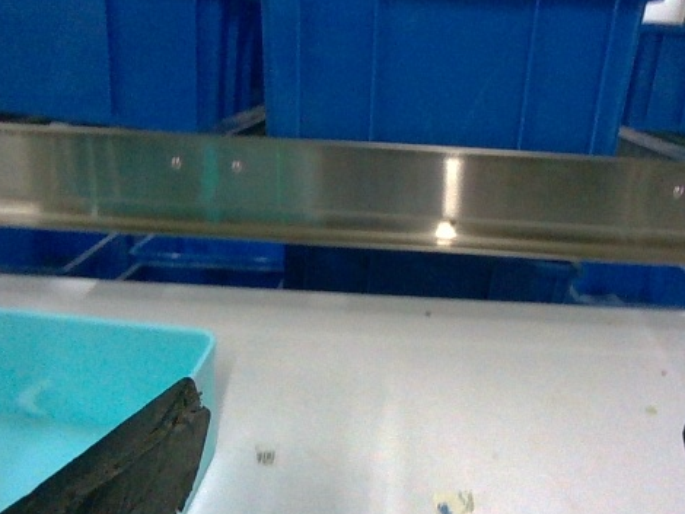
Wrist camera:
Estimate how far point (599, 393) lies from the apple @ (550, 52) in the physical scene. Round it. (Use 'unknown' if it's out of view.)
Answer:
unknown
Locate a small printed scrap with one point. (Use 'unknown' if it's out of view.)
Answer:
(453, 503)
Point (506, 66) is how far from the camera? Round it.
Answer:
51 centimeters
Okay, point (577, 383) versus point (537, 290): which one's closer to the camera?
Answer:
Point (577, 383)
